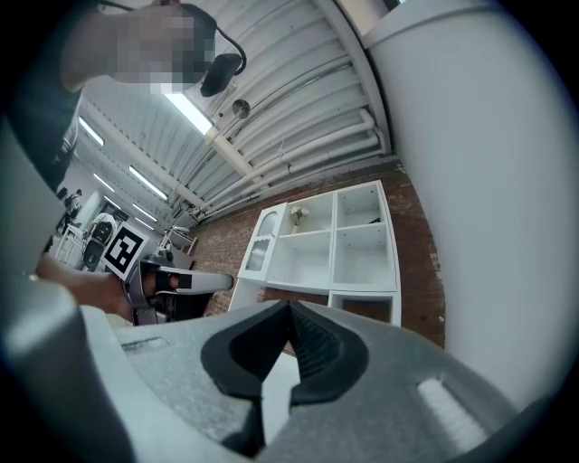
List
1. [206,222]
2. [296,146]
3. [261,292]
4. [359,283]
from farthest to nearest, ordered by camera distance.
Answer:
[206,222] > [296,146] > [261,292] > [359,283]

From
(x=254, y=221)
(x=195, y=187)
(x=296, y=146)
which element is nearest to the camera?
(x=296, y=146)

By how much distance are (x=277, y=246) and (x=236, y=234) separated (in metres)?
1.370

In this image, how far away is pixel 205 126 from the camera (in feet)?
3.849

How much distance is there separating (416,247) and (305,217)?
85.5 cm

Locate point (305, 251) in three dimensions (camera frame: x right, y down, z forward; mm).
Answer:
(123, 182, 1114)

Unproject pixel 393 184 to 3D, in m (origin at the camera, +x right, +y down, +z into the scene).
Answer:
(0.933, -0.410, 1.039)

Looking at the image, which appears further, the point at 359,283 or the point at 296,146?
the point at 296,146

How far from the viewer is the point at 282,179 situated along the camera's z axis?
1.806 meters

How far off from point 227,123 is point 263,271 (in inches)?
66.94

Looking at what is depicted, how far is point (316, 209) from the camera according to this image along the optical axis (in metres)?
1.112

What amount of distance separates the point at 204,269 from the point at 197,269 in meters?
0.374

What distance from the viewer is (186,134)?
1621 mm

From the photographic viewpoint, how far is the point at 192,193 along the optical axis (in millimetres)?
2969

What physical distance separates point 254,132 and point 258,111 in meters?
0.286

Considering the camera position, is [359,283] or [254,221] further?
[254,221]

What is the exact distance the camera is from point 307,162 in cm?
143.1

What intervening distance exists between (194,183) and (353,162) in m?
3.181

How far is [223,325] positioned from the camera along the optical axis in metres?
0.065

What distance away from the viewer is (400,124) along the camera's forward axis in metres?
0.795

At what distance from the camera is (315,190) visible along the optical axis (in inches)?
62.93

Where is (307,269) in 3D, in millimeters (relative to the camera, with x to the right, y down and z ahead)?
(127, 307, 1016)

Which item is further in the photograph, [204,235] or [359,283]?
[204,235]
